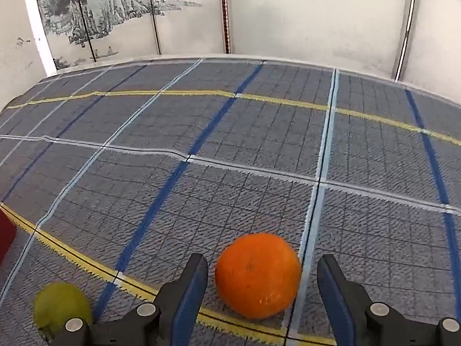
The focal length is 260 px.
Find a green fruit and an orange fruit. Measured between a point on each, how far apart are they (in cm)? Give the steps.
Green fruit: pixel (60, 301), depth ~ 9.1 cm
Orange fruit: pixel (257, 273), depth ~ 10.6 cm
Offset across the image ~ 10.0 cm
Depth offset = 10.6 - 9.1 = 1.5 cm
Total distance = sqrt(offset across the image**2 + depth offset**2) = sqrt(10.0**2 + 1.5**2) = 10.1 cm
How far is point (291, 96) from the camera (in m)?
0.267
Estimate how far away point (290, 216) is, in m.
0.162
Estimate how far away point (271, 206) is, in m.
0.167
